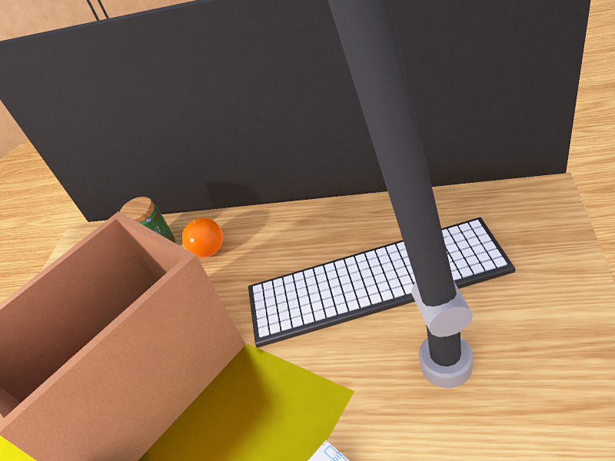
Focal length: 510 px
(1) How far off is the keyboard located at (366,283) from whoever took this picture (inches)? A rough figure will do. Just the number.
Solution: 34
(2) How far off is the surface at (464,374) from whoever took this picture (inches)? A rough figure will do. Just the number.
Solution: 27
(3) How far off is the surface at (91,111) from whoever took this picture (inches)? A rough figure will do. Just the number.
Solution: 42
